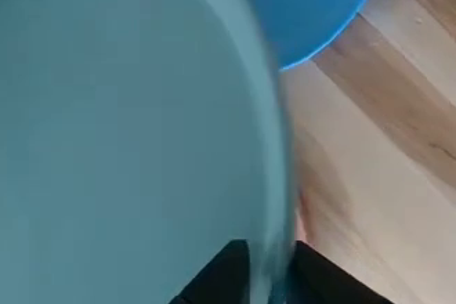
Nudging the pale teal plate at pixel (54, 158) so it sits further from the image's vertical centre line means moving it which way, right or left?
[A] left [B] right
A
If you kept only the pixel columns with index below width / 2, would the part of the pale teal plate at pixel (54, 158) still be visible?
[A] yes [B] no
A
